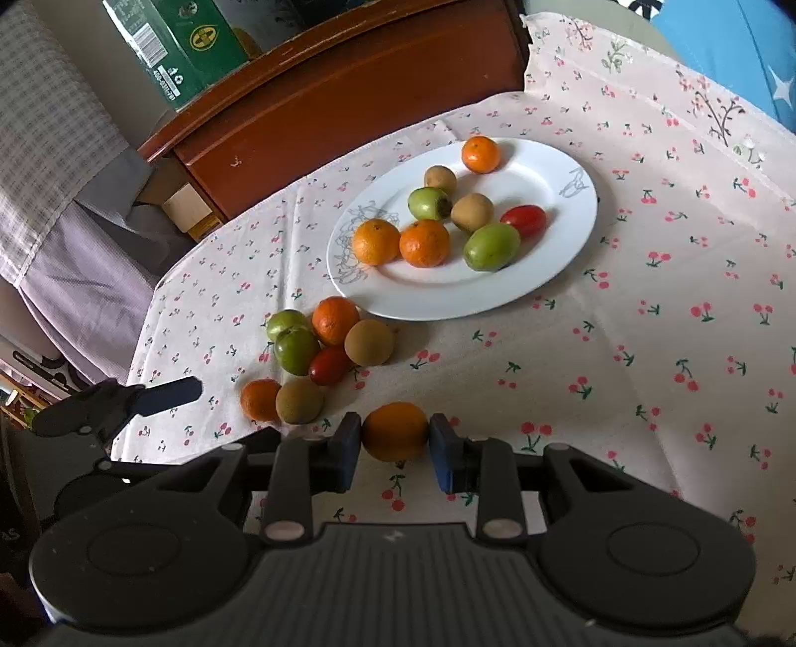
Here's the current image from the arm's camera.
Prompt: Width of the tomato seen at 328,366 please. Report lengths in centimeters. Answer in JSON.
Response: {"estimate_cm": 2.6}

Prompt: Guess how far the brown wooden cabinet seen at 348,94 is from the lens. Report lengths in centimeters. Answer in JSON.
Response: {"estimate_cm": 35.5}

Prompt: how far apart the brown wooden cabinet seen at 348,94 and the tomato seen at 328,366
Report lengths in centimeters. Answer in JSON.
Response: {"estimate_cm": 32.2}

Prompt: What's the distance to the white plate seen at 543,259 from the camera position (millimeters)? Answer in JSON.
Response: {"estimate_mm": 201}

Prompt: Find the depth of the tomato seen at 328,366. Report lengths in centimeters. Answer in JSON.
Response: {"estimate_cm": 21.4}

